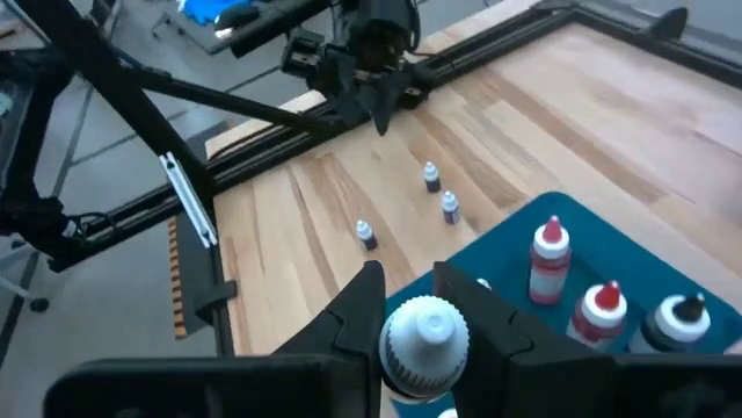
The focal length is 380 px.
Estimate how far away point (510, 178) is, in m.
0.495
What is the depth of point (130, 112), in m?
0.500
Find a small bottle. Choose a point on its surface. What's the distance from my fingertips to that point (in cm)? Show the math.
Where the fingertips would meet: pixel (408, 275), depth ≈ 10.9 cm
Small bottle: pixel (550, 250), depth ≈ 31.5 cm
Ahead = object depth - fingertip depth = 31.5 - 10.9 = 20.6 cm
Right of the fingertips ≈ 13.9 cm
Down from the fingertips ≈ 1.4 cm
Distance = sqrt(ahead^2 + right^2 + down^2) = sqrt(20.6^2 + 13.9^2 + 1.4^2) = 24.9 cm
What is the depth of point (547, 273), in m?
0.332
